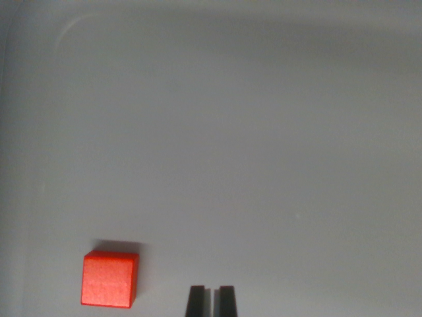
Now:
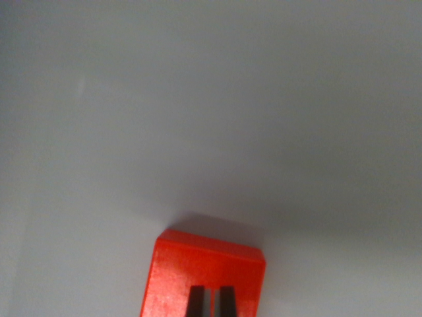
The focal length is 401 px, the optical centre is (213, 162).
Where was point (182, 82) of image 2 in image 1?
[91, 180]
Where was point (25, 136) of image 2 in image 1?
[19, 215]
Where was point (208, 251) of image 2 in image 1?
[108, 258]
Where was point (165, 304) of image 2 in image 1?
[91, 284]
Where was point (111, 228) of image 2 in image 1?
[66, 253]
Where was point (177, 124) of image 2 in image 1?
[91, 200]
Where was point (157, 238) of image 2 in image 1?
[85, 255]
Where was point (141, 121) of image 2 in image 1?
[74, 201]
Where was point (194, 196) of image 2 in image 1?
[103, 233]
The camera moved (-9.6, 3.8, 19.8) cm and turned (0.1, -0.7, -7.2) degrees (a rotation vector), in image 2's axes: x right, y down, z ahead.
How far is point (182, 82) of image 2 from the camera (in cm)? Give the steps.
Same point in image 1: (91, 180)
Lens distortion: small
Without the rotation = (91, 180) rotated by (-0.1, 0.7, 7.2) degrees = (95, 166)
Parallax in x = 95 - 182 = -87 px
Pixels from centre = 95 - 213 = -118 px
Depth = (focal length * move right - pixels from centre * move ahead) / parallax = (401 * (-9.6) - (-118) * 19.8) / (-87) = (-3849.6 - (-2336.4)) / (-87) = -1513.2 / (-87) = 17.4 cm
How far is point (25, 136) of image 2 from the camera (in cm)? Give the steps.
Same point in image 1: (19, 215)
Lens distortion: small
Without the rotation = (19, 215) rotated by (-0.1, 0.7, 7.2) degrees = (20, 191)
Parallax in y = 191 - 136 = 55 px
Pixels from centre = 191 - 162 = 29 px
Depth = (focal length * move down - pixels from centre * move ahead) / parallax = (401 * 3.8 - 29 * 19.8) / 55 = (1523.8 - 574.2) / 55 = 949.6 / 55 = 17.3 cm
